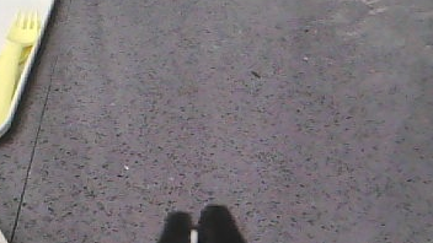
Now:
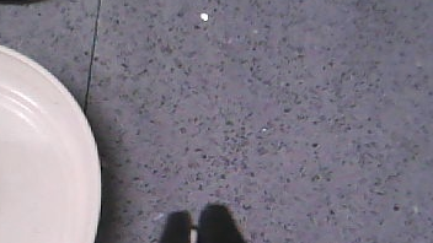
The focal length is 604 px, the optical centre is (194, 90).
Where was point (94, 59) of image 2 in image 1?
[22, 204]
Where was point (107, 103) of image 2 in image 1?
[31, 242]
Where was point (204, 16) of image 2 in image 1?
[126, 167]
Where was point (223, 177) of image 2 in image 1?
out of view
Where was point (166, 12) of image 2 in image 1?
[92, 164]
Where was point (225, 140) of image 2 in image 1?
out of view
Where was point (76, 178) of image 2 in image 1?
out of view
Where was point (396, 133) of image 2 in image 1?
out of view
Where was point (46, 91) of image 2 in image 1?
out of view
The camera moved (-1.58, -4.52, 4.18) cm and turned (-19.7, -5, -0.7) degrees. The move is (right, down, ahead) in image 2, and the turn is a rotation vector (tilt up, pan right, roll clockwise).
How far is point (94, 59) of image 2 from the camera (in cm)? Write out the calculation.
Same point in image 1: (22, 204)
Lens distortion: small
With the camera's turn undone = (22, 204) rotated by (19.7, 5, 0.7) degrees = (79, -8)
Parallax in y = -8 - 59 = -67 px
Pixels from centre = -8 - 90 = -98 px
Depth = (focal length * move down - pixels from centre * move ahead) / parallax = (604 * (-4.52) - (-98) * 4.18) / (-67) = (-2730.08 - (-409.64)) / (-67) = -2320.44 / (-67) = 34.6 cm
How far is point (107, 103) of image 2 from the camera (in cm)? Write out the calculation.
Same point in image 1: (31, 242)
Lens distortion: small
With the camera's turn undone = (31, 242) rotated by (19.7, 5, 0.7) degrees = (90, 28)
Parallax in y = 28 - 103 = -75 px
Pixels from centre = 28 - 90 = -62 px
Depth = (focal length * move down - pixels from centre * move ahead) / parallax = (604 * (-4.52) - (-62) * 4.18) / (-75) = (-2730.08 - (-259.16)) / (-75) = -2470.92 / (-75) = 32.9 cm
